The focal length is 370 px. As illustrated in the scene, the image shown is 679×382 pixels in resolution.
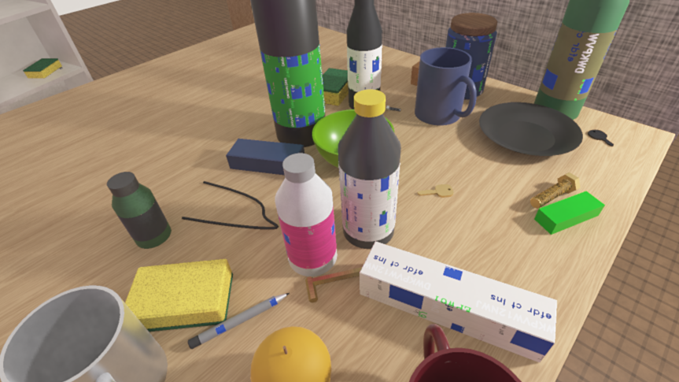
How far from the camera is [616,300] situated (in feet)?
3.905

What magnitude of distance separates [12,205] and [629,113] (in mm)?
1076

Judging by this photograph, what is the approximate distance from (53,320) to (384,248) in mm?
311

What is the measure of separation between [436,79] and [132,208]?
0.471 m

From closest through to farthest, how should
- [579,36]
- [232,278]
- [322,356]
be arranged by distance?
[322,356]
[232,278]
[579,36]

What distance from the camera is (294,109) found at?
0.572 metres

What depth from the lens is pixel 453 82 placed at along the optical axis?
0.595 metres

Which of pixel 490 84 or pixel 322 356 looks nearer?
pixel 322 356

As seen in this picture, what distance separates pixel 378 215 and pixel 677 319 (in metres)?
1.274

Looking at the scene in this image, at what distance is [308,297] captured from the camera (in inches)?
16.14

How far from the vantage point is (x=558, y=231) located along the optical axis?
46.6cm

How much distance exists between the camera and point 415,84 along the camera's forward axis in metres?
0.759

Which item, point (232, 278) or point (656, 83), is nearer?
point (232, 278)

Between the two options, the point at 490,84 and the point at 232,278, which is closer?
the point at 232,278

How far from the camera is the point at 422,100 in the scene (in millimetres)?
637

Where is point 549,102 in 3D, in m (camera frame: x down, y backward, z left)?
(-0.151, -0.634, -0.360)

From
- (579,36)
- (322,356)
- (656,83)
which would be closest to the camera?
(322,356)

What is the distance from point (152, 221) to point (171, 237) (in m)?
0.041

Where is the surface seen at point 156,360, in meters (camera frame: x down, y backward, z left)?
(0.156, -0.346, 0.168)

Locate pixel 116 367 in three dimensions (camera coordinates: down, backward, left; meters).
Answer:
(0.137, -0.292, 0.174)

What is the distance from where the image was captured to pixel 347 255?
45.5 cm

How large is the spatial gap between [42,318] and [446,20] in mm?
918

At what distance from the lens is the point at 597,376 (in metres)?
1.028
